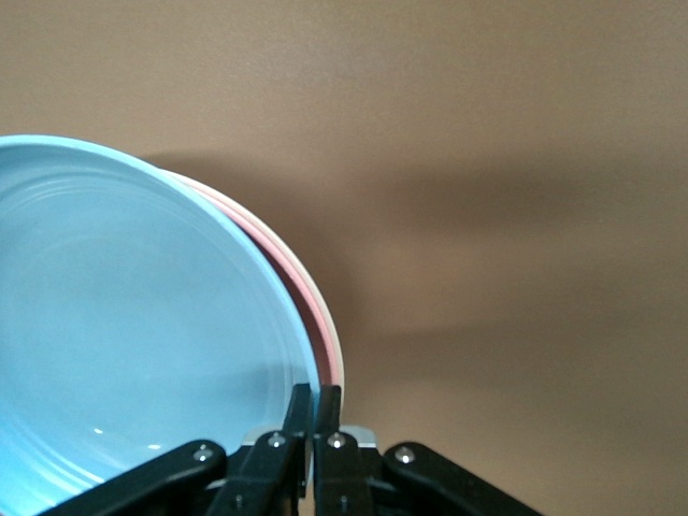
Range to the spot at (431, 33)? I'd estimate 0.166 m.
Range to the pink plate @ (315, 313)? I'd estimate 0.167 m.
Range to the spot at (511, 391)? I'd estimate 0.210 m.
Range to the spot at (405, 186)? I'd estimate 0.185 m.
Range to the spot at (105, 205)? I'd estimate 0.154 m.
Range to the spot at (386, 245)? I'd estimate 0.194 m.
